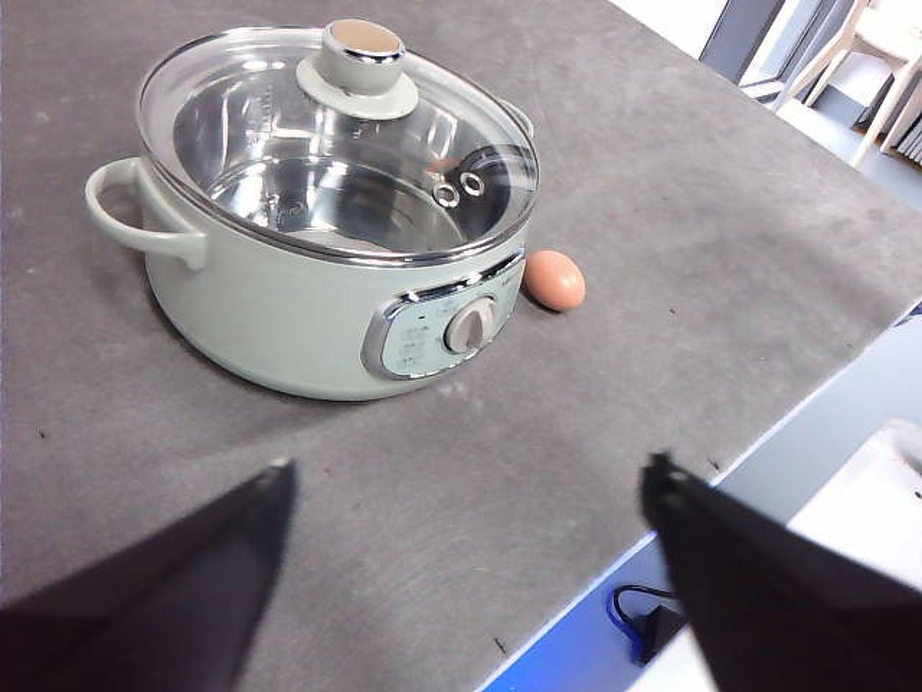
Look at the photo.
Operator: If this photo were printed across a two-page spread, which page would the lid be on, right or left?
Robot: left
Operator: Which sideways nudge to the egg at pixel column 555, row 281 is the risky one with the lid nearby, right or left from the camera's view?
Robot: left
Operator: Scanning the camera image from right to left, does the egg at pixel column 555, row 281 show up earlier than the gripper?
Robot: yes
